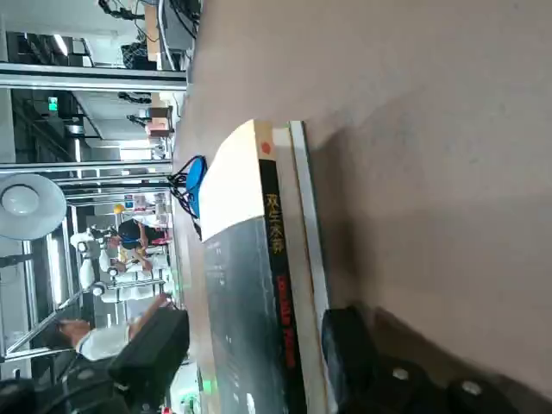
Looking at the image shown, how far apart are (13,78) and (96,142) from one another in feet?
15.965

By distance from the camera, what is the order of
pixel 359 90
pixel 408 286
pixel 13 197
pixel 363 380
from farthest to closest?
pixel 13 197, pixel 359 90, pixel 408 286, pixel 363 380

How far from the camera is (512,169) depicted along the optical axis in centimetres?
9.5

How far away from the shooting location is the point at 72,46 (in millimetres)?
5110

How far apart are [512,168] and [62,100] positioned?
5889 mm

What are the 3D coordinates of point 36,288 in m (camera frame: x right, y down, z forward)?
(-2.943, 0.949, 4.020)

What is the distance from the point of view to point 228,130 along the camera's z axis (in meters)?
0.443

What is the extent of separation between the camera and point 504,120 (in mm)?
96

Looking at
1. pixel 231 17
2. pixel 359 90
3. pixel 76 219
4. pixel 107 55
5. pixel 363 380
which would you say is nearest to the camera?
pixel 363 380

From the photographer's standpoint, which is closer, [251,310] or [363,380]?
[363,380]

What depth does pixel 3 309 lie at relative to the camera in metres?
3.490

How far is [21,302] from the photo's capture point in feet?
11.546

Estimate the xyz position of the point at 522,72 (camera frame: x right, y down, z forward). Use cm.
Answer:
(6.6, -3.8, 9.0)

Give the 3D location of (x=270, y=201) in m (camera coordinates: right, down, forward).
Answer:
(-0.004, -0.004, 0.164)

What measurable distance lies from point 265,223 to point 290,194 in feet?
0.162

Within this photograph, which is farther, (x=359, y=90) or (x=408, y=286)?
(x=359, y=90)

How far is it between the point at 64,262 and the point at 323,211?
490.0 cm

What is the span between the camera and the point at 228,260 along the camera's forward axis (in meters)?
0.207

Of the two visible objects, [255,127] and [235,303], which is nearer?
[255,127]

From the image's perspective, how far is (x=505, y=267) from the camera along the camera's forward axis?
99 mm

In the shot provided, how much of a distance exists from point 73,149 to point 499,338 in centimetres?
594.4

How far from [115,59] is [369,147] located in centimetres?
595.9

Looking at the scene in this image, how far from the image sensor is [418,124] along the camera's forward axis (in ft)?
0.417
